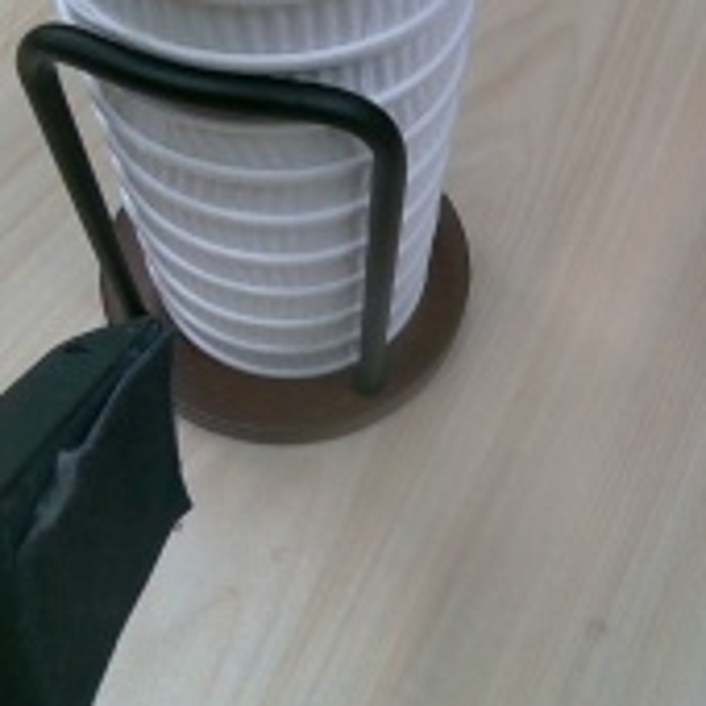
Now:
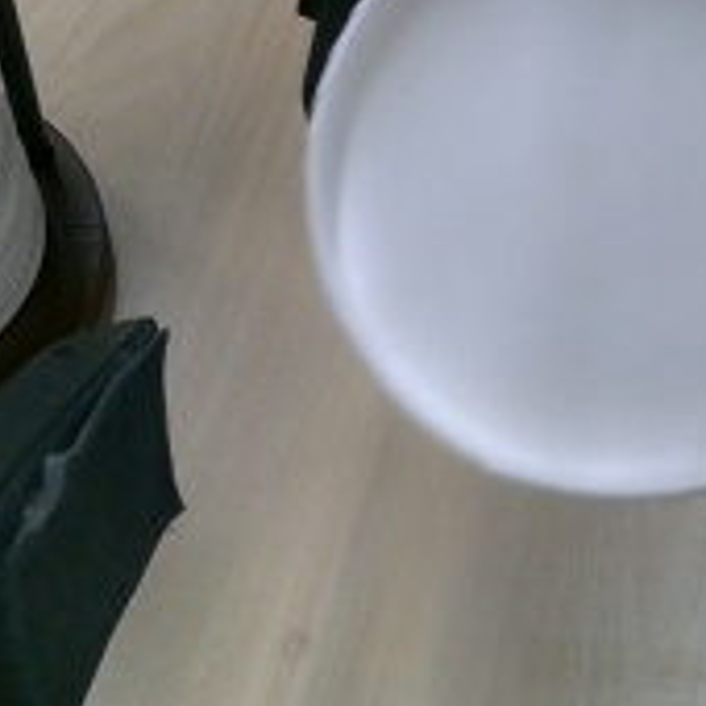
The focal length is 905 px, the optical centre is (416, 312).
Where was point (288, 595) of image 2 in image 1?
[593, 587]
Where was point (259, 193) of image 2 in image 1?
[583, 250]
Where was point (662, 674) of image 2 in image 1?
out of view
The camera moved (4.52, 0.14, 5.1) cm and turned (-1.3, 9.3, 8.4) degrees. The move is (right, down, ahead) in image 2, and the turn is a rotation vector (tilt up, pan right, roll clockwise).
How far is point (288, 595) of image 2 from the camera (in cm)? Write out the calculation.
In image 1: (593, 587)
Lens distortion: small
Corrected for the turn = (593, 587) rotated by (1.3, -9.3, -8.4) degrees = (479, 542)
Parallax in x = 479 − 288 = 191 px
Pixels from centre = 479 − 416 = 63 px
Depth = (focal length × move right − pixels from centre × move ahead) / parallax = (905 × 4.52 − 63 × 5.1) / 191 = (4090.6 − 321.3) / 191 = 3769.3 / 191 = 19.7 cm
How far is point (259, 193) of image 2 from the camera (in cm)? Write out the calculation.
In image 1: (583, 250)
Lens distortion: small
Corrected for the turn = (583, 250) rotated by (1.3, -9.3, -8.4) degrees = (423, 218)
Parallax in x = 423 − 259 = 164 px
Pixels from centre = 423 − 416 = 7 px
Depth = (focal length × move right − pixels from centre × move ahead) / parallax = (905 × 4.52 − 7 × 5.1) / 164 = (4090.6 − 35.7) / 164 = 4054.9 / 164 = 24.7 cm
